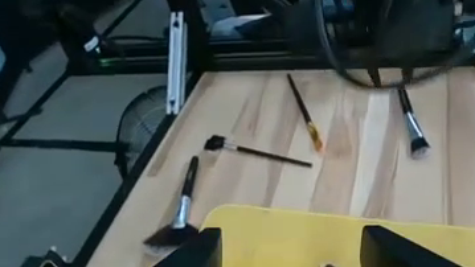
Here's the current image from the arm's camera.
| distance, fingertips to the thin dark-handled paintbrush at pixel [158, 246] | 373 millimetres |
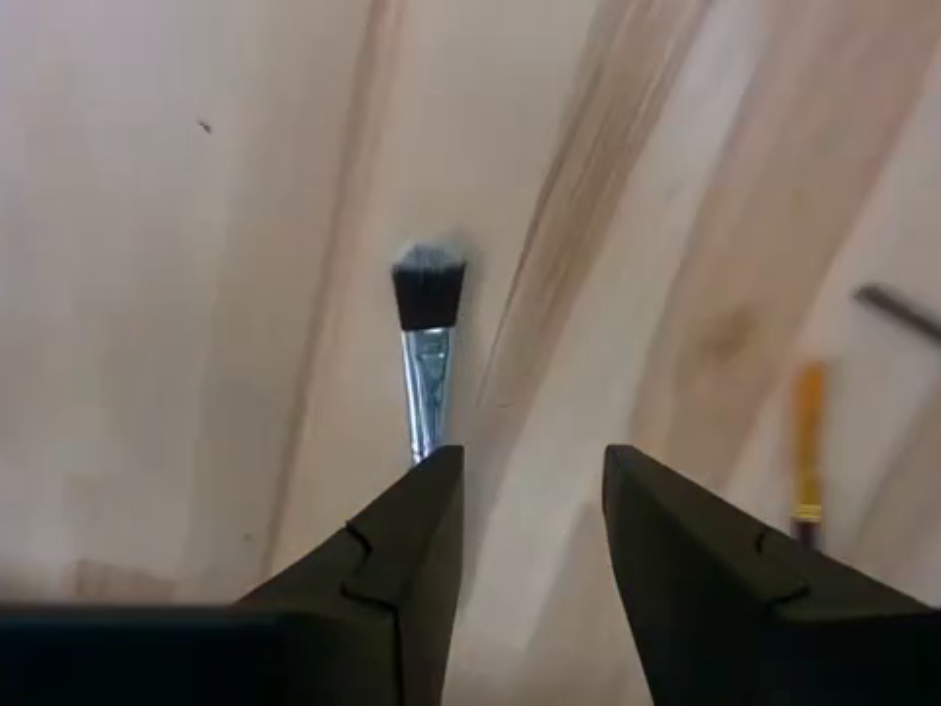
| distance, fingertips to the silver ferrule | 90 millimetres |
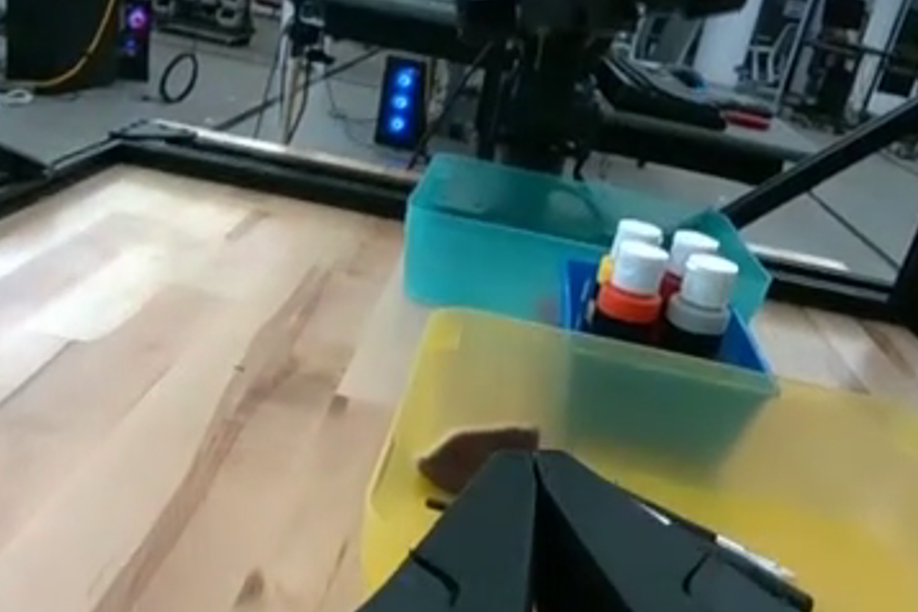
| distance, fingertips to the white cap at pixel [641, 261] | 347 millimetres |
